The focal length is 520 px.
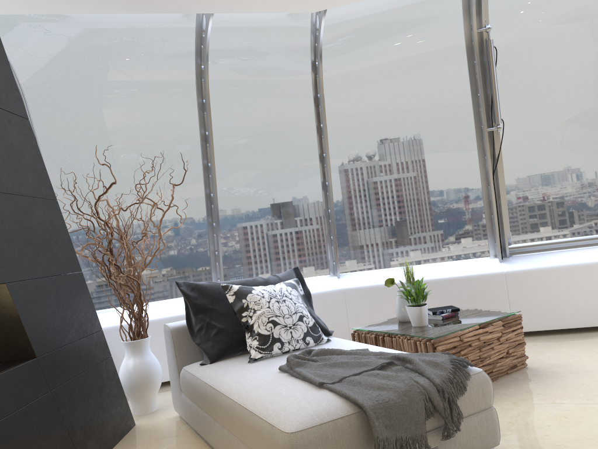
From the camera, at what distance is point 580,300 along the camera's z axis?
4.69 meters

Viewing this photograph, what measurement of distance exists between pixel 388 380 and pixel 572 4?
12.8ft

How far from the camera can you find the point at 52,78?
4469mm

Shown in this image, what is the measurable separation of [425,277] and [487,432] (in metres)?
2.60

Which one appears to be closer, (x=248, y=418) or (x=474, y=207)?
(x=248, y=418)

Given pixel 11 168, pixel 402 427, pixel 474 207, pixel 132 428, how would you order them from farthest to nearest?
pixel 474 207 → pixel 132 428 → pixel 11 168 → pixel 402 427

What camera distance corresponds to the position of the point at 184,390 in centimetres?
348

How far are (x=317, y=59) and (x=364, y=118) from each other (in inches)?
30.0

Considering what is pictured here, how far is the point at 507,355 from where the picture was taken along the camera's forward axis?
3771 mm

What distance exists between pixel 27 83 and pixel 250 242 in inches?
98.0

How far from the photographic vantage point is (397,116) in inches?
204

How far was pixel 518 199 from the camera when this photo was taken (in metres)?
5.15

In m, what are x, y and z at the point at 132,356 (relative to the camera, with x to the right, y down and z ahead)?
(-1.28, 1.01, 3.98)

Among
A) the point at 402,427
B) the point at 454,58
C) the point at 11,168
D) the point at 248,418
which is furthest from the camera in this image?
the point at 454,58

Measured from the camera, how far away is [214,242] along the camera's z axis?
5263mm

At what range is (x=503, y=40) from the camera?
4765 mm

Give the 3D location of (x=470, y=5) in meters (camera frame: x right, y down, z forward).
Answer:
(1.49, -1.90, 4.50)

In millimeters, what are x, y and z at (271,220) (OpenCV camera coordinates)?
(-285, -40, 5430)

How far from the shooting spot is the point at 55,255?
9.66 ft

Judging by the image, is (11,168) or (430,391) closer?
(430,391)

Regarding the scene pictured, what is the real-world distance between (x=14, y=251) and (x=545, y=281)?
14.1 feet

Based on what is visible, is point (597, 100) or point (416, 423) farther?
point (597, 100)

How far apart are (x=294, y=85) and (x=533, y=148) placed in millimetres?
2399
